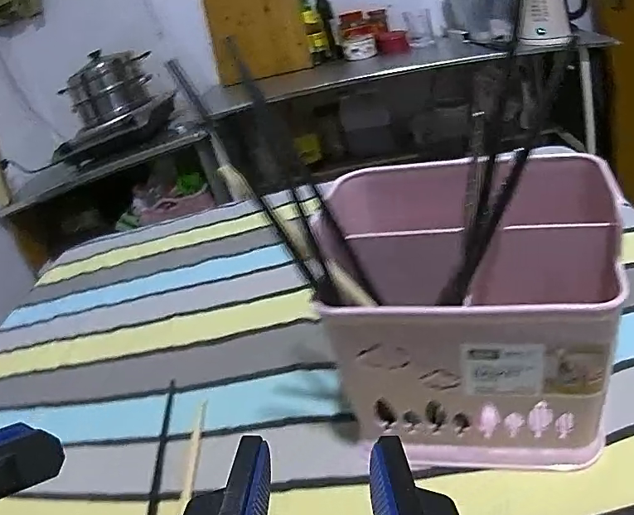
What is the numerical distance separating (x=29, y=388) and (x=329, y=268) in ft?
1.228

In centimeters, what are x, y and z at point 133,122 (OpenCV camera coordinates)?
(-49.7, -37.9, 130.4)

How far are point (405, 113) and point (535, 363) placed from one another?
1489 millimetres

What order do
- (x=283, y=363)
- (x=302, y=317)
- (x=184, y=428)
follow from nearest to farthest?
1. (x=184, y=428)
2. (x=283, y=363)
3. (x=302, y=317)

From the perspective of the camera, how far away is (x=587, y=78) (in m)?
1.158

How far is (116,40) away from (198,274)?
1.421 metres

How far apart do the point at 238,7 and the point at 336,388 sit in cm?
148.1

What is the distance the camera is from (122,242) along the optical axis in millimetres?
704

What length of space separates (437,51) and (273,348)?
46.42 inches

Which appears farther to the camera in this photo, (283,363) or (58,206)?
(58,206)

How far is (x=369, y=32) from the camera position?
1.473 metres

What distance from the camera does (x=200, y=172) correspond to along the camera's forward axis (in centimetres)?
137.7

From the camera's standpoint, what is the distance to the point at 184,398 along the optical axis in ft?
1.225

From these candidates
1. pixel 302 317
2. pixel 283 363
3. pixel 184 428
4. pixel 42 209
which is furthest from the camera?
pixel 42 209

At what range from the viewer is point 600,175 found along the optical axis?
0.734 ft

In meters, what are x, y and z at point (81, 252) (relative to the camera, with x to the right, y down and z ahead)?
(-0.357, -0.016, 0.721)

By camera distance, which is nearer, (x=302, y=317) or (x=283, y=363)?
(x=283, y=363)

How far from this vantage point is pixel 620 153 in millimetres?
1325

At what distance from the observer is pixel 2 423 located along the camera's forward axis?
16.01 inches

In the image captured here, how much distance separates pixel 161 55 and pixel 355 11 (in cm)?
66.4

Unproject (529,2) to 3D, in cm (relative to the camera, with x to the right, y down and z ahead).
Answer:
(52.4, -65.4, 108.7)

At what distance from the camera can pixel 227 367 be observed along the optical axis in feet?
1.285

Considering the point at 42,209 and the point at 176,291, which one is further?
the point at 42,209
